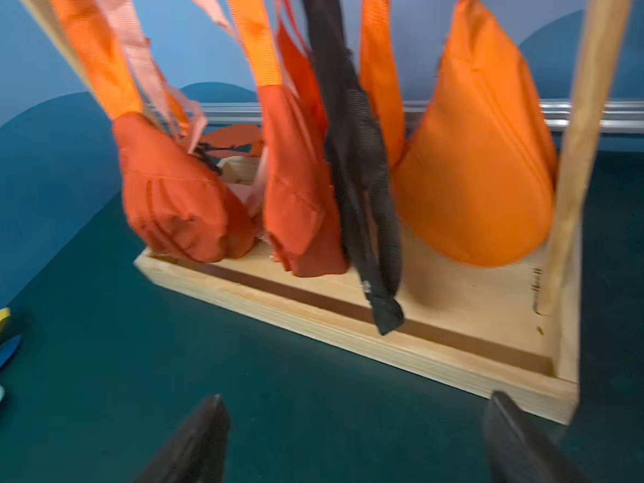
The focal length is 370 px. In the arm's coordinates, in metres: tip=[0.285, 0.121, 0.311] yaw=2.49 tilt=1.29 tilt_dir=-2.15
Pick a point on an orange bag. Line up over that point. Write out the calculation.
Orange bag: pixel (473, 169)
Spot straight below the gripper: below the picture
Offset right in the picture ≈ 0.084 m
Offset up in the picture ≈ 0.233 m
Picture right, in the arm's axes = (cos(yaw), sin(yaw)) = (cos(2.49), sin(2.49)) = (-0.795, 0.606)
Picture up, in the arm's axes = (-sin(yaw), cos(yaw)) = (-0.606, -0.795)
Move = offset right * picture right + offset up * picture up = 0.084 * (-0.795, 0.606) + 0.233 * (-0.606, -0.795) = (-0.208, -0.134) m
Goal = tip + move = (0.285, 0.121) + (-0.208, -0.134) = (0.077, -0.013) m
Distance to move = sqrt((-0.208)^2 + (-0.134)^2) = 0.247 m
Lined up before moving (within 0.02 m)? 0.247 >= 0.02, so no
